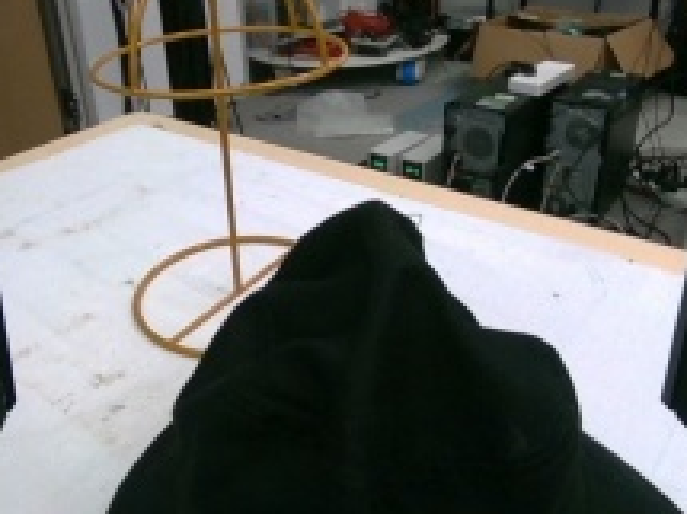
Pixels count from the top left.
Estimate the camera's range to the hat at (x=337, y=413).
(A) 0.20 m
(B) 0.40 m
(A)
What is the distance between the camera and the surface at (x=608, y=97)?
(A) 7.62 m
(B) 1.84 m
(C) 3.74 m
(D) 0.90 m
(B)
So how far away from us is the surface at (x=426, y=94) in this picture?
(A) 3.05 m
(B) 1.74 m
(A)
